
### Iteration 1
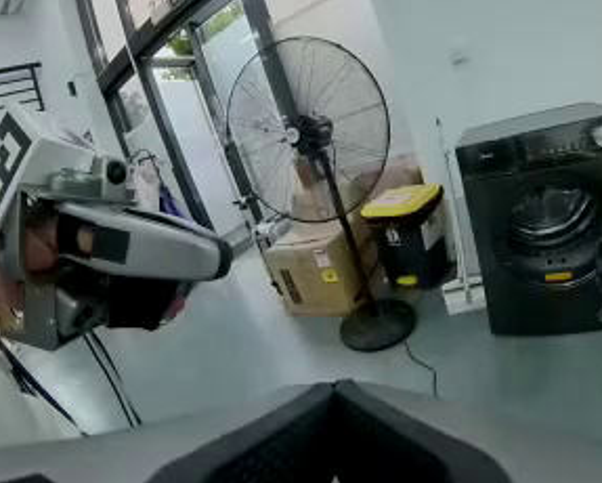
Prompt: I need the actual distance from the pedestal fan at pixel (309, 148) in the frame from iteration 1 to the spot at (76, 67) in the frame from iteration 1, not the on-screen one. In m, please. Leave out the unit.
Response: 3.83


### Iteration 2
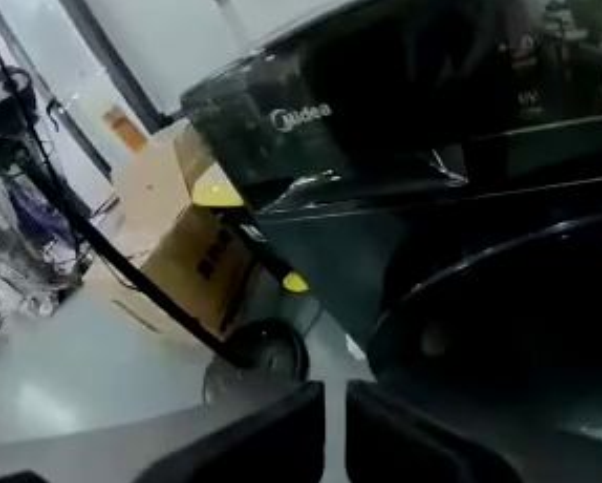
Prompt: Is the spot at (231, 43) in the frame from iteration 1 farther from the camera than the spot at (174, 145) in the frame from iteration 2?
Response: yes

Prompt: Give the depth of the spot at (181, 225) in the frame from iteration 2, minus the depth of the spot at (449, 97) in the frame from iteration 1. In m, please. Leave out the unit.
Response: -0.42

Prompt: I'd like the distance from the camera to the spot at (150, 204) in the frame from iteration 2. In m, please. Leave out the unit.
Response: 1.25

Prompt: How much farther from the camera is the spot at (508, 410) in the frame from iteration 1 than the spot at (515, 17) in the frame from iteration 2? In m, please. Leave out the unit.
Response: 0.80

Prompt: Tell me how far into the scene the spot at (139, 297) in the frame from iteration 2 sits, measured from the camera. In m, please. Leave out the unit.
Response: 1.10

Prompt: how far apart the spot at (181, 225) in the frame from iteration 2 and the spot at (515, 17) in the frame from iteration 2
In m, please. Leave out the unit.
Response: 1.13

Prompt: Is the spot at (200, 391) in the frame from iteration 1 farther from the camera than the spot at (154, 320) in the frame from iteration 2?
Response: yes

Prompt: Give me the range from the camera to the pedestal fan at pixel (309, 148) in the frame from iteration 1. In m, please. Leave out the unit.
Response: 1.32

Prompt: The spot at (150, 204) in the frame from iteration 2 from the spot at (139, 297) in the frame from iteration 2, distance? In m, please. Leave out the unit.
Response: 0.38

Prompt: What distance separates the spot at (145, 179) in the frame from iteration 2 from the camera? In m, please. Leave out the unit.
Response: 1.26

